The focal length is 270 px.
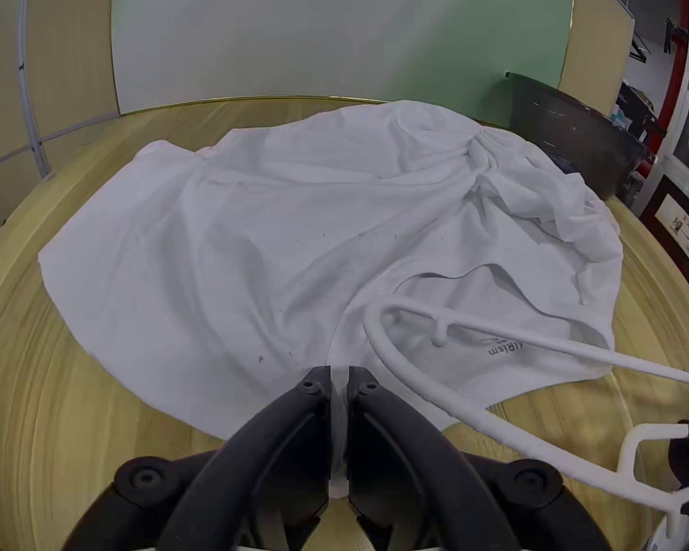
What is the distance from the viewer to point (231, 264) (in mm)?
155

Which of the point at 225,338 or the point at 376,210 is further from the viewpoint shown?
the point at 376,210

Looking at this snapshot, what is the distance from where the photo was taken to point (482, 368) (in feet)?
0.421

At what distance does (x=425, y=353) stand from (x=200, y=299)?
0.419 feet

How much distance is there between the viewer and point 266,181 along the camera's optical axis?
20.4 centimetres

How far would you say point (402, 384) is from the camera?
122 millimetres

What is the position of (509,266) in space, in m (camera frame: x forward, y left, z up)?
(0.168, -0.117, 0.004)

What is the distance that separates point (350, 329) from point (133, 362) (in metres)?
0.124

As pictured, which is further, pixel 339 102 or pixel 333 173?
pixel 339 102

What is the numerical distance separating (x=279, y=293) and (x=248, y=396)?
0.058 m

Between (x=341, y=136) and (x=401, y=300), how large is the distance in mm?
237

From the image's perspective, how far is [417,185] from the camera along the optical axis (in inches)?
8.79

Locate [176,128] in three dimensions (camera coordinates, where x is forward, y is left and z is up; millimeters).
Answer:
(335, 277, 236)

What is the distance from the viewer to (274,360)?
0.126 metres

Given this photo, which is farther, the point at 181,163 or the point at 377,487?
the point at 181,163

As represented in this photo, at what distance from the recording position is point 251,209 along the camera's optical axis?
0.594 feet

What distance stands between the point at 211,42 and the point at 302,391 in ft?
2.057

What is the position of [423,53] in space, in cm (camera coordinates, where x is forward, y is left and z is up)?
(42.4, -17.5, 47.3)

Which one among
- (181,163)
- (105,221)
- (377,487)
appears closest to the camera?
(377,487)

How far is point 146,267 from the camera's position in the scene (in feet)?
0.479

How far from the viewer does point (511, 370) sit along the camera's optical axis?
0.423 ft

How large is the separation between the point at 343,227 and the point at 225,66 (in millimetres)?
513

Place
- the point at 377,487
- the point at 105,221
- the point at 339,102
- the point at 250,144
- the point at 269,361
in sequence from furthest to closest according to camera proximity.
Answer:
the point at 339,102, the point at 250,144, the point at 105,221, the point at 269,361, the point at 377,487
